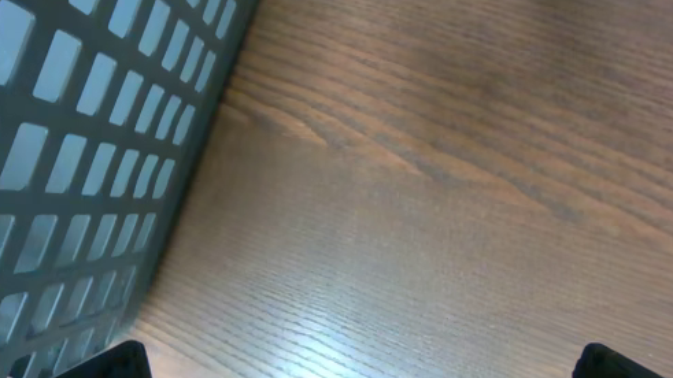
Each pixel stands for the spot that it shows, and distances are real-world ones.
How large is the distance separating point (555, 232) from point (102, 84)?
27.7 centimetres

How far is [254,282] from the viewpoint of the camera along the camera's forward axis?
32.8 cm

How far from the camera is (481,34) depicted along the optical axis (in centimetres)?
31.4

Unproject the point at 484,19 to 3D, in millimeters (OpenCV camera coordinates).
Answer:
(105, -119, 314)

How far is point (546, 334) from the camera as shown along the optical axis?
28.7 centimetres

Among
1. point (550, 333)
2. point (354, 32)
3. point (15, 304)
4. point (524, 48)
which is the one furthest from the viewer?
point (354, 32)

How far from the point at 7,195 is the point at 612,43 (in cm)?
35.1

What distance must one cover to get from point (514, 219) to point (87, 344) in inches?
11.17

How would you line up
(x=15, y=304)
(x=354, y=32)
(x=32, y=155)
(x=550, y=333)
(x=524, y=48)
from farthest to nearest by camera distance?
(x=354, y=32)
(x=524, y=48)
(x=550, y=333)
(x=15, y=304)
(x=32, y=155)

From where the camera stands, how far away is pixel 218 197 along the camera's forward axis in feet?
1.111

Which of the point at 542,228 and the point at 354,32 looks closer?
the point at 542,228

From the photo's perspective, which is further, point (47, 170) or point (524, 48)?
point (524, 48)

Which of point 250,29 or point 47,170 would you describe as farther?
point 250,29

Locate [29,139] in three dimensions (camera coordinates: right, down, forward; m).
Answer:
(-0.116, -0.019, 0.173)

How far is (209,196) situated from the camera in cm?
34.0

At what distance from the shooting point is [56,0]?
16.4 centimetres

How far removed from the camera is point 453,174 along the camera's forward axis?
309 millimetres

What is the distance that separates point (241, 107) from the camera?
34.2cm

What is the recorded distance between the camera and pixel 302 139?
0.331 m

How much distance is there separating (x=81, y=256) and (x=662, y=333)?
351mm

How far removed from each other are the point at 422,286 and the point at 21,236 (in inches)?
9.01

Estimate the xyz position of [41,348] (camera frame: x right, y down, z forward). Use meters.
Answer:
(-0.148, 0.081, 0.226)

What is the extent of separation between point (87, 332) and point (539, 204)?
0.297 metres
